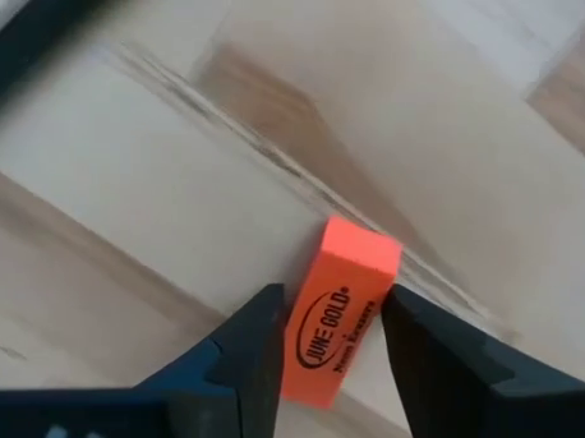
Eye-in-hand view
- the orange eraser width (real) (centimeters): 2
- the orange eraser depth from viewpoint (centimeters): 9
